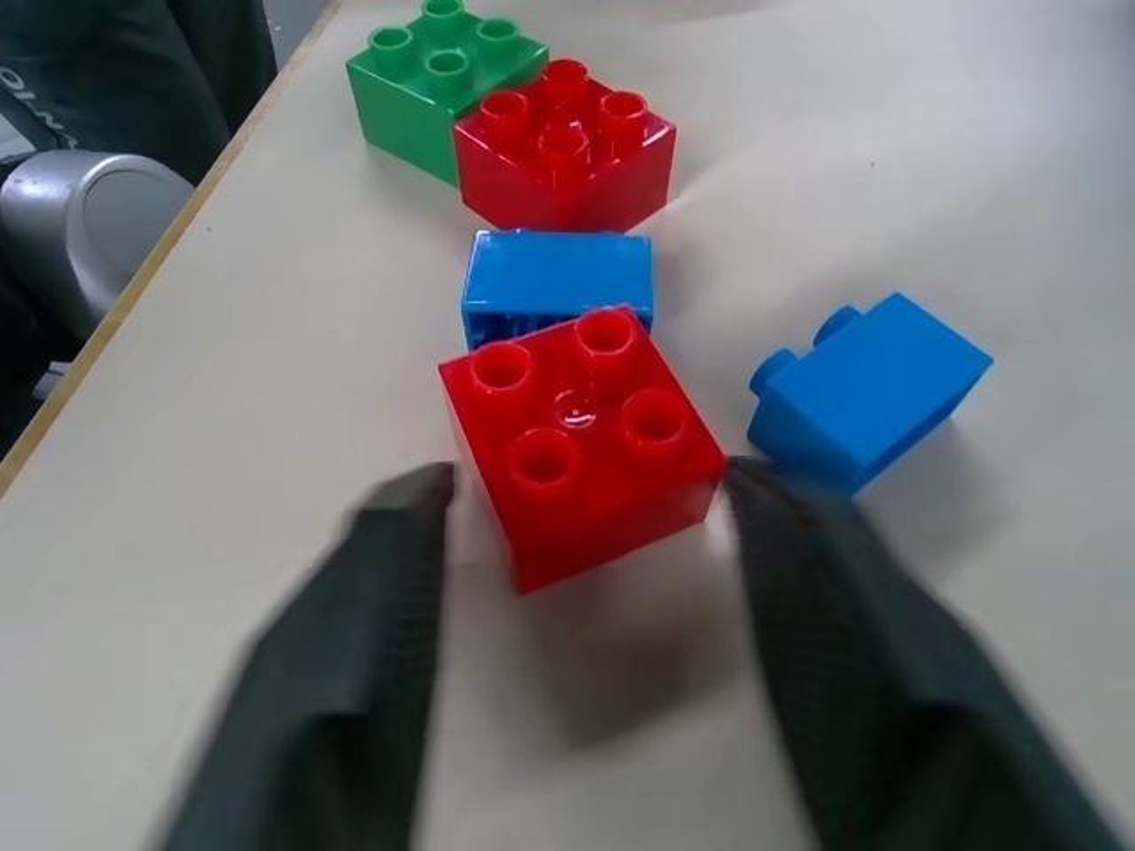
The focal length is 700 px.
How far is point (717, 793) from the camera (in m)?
0.085
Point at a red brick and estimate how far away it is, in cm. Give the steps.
Location: (580, 440)
Edge pixels: (549, 327), (630, 550)
Span in pixels = √((630 − 549)² + (550 − 327)²) = 237 px
True span ≈ 3.4 cm
Depth = focal length × true span / span in pixels = 700 × 3.4 / 237 = 10.0 cm
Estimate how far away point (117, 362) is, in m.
0.127
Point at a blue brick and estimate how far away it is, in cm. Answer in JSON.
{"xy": [869, 389], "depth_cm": 10.2}
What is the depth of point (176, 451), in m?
0.118
